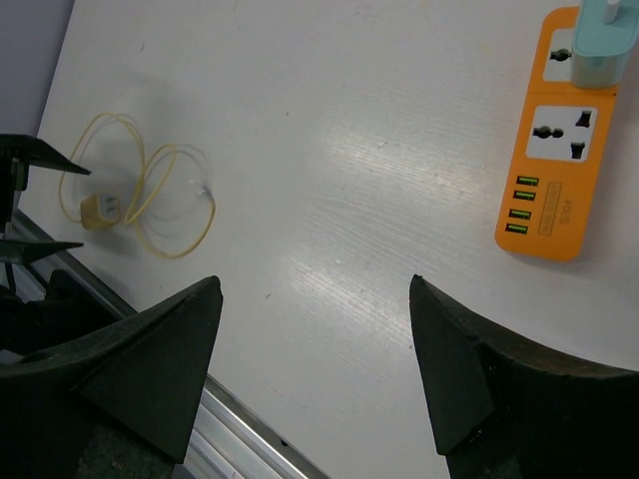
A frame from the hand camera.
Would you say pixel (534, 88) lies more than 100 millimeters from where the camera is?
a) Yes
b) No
a) Yes
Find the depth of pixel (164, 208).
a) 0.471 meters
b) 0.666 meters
a) 0.471 meters
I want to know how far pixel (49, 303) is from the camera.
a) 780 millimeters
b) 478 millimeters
b) 478 millimeters
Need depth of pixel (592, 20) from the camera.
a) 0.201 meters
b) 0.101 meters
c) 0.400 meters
a) 0.201 meters
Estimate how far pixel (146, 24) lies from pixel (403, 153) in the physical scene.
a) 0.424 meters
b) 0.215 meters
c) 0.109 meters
a) 0.424 meters
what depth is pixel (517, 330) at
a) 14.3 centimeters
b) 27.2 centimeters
b) 27.2 centimeters
